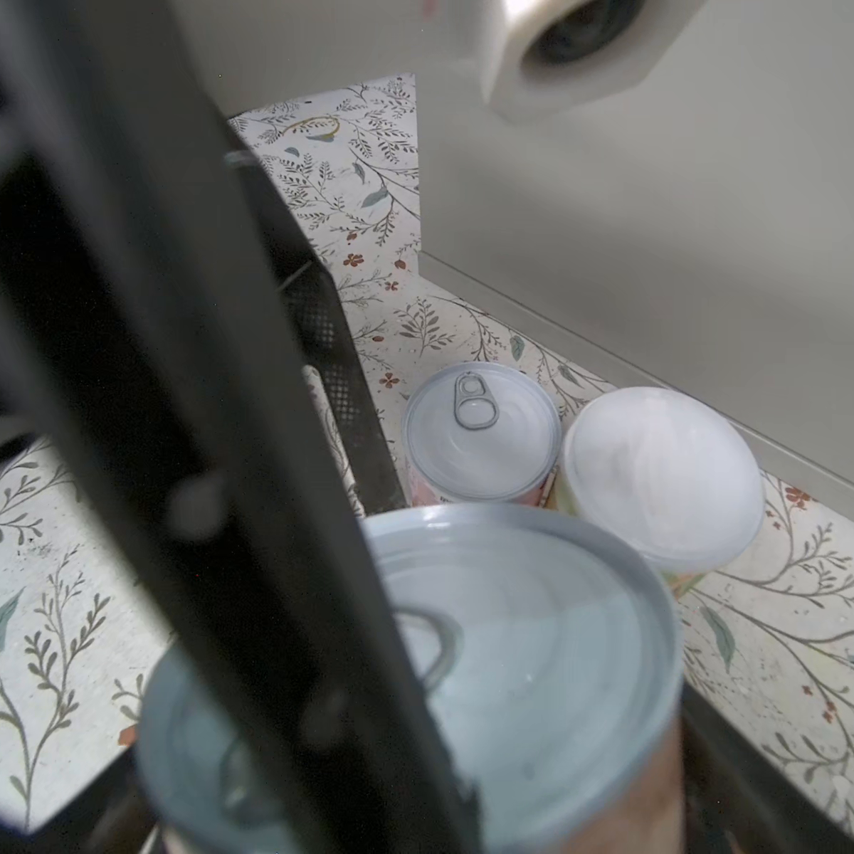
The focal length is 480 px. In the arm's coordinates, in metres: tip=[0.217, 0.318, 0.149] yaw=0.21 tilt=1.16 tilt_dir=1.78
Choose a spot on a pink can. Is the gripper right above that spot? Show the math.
Pink can: pixel (479, 428)
Spot straight below the gripper: (435, 770)
Gap right in the picture ≈ 0.020 m
Gap up in the picture ≈ 0.118 m
Picture right, in the arm's axes = (cos(yaw), sin(yaw)) = (cos(0.21), sin(0.21)) = (0.978, 0.208)
Picture up, in the arm's axes = (-sin(yaw), cos(yaw)) = (-0.208, 0.978)
Move = gap right × picture right + gap up × picture up = 0.020 × (0.978, 0.208) + 0.118 × (-0.208, 0.978) = (-0.005, 0.120) m
Goal = tip + move = (0.217, 0.318) + (-0.005, 0.120) = (0.212, 0.438) m
Length of the move = √((-0.005)² + 0.120²) = 0.120 m
Lined up (within 0.02 m)? 0.120 ≥ 0.02, so no
